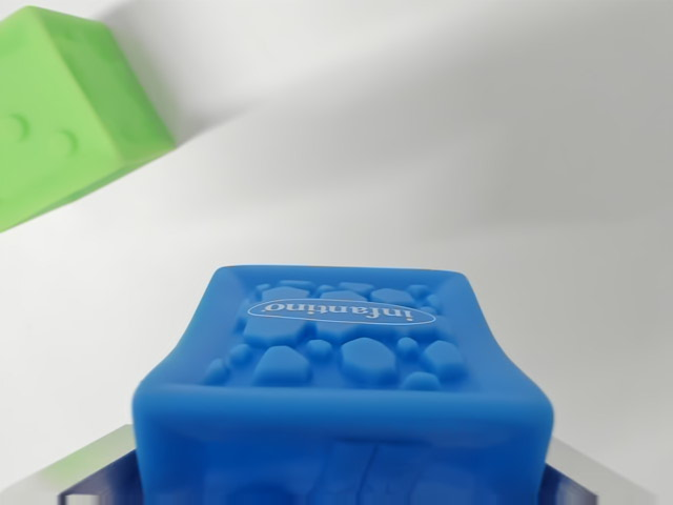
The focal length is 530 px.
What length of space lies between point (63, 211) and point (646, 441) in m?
0.29

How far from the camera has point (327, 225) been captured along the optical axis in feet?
0.77

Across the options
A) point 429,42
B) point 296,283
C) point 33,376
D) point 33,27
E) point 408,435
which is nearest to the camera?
point 408,435

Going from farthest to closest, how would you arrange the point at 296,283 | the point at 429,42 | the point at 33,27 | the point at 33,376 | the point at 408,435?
the point at 33,376 → the point at 429,42 → the point at 33,27 → the point at 296,283 → the point at 408,435

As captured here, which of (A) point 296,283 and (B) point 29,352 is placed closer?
(A) point 296,283

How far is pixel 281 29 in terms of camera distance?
211 millimetres

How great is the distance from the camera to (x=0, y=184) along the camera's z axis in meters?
0.18

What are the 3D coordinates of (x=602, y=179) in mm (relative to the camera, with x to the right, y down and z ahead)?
(109, -32, 227)

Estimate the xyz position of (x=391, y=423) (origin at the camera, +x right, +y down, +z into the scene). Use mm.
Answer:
(6, 23, 71)

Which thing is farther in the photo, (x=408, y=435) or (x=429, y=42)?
(x=429, y=42)

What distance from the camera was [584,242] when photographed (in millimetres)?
235

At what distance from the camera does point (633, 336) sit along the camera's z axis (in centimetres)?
24.7

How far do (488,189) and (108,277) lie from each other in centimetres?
17.2

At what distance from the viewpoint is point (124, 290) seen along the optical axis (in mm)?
243

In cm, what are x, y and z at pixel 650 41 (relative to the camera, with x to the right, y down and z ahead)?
(12.1, -8.4, 21.1)

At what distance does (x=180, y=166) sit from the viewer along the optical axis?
226mm

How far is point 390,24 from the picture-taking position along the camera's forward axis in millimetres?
210

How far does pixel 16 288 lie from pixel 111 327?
1.78 inches

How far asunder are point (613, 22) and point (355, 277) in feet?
0.56

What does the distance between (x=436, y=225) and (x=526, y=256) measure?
0.139ft

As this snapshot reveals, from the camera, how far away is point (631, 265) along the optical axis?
0.24 m

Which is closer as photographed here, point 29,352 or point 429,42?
point 429,42

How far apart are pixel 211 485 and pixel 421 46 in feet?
0.61
